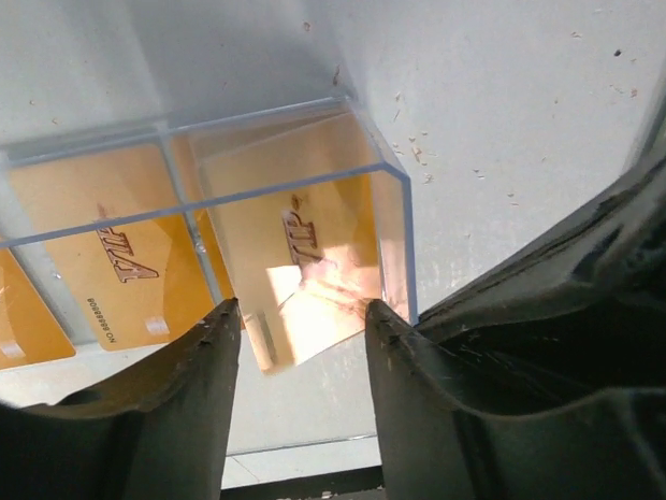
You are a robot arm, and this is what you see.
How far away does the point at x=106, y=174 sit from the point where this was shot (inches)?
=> 6.3 in
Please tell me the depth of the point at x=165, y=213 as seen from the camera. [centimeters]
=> 16.3 cm
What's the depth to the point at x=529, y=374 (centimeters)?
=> 9.3 cm
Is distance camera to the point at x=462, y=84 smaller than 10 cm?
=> no
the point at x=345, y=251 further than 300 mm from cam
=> no
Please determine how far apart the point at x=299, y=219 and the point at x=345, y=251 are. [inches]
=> 0.9 in
